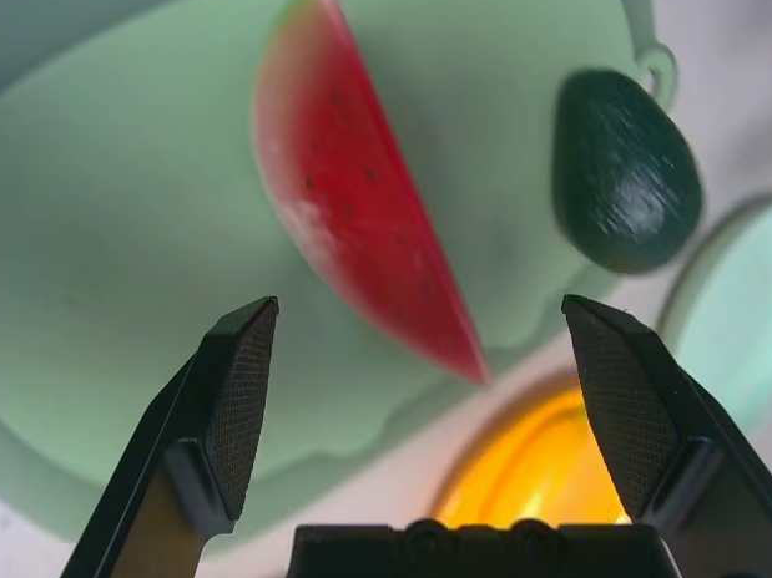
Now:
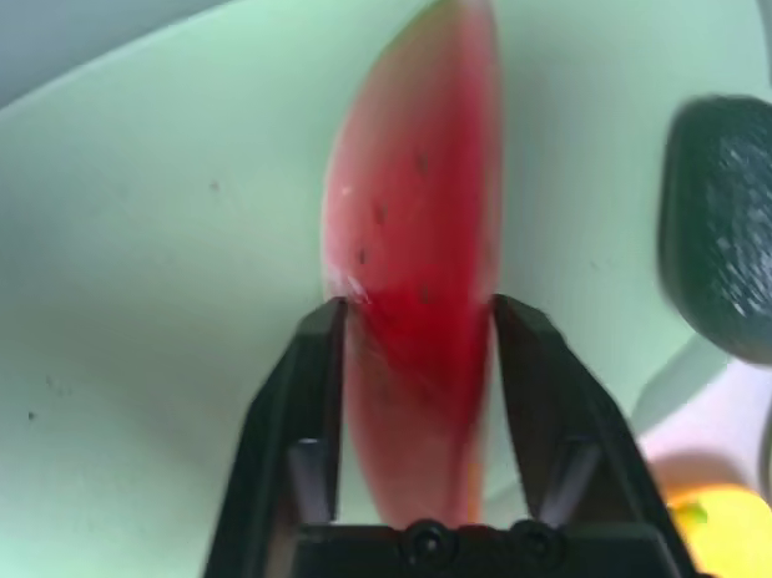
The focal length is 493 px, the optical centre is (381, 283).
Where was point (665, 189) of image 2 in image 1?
[552, 138]
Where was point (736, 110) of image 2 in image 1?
[601, 78]
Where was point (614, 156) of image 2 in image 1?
[512, 110]
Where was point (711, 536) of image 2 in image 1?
hidden
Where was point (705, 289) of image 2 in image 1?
[579, 213]
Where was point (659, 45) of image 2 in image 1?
[544, 27]
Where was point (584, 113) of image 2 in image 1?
[489, 77]
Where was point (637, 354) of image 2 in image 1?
[534, 266]
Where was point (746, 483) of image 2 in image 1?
hidden
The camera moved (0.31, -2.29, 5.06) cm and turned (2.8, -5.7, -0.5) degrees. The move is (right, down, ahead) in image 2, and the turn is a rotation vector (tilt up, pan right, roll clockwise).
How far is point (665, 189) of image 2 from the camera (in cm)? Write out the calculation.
In image 1: (552, 138)
Lens distortion: small
With the camera's turn undone = (552, 138) rotated by (-2.8, 5.7, 0.5) degrees = (608, 160)
Shift in x = 608 − 665 = -57 px
Pixels from centre = 608 − 381 = 227 px
Depth = (focal length × move right − pixels from centre × move ahead) ÷ shift = (493 × 0.31 − 227 × 5.06) ÷ (-57) = (152.83 − 1148.62) ÷ (-57) = -995.79 ÷ (-57) = 17.5 cm
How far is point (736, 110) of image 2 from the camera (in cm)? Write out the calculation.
In image 1: (601, 78)
Lens distortion: small
With the camera's turn undone = (601, 78) rotated by (-2.8, 5.7, 0.5) degrees = (660, 98)
Shift in x = 660 − 736 = -76 px
Pixels from centre = 660 − 381 = 279 px
Depth = (focal length × move right − pixels from centre × move ahead) ÷ shift = (493 × 0.31 − 279 × 5.06) ÷ (-76) = (152.83 − 1411.74) ÷ (-76) = -1258.91 ÷ (-76) = 16.6 cm
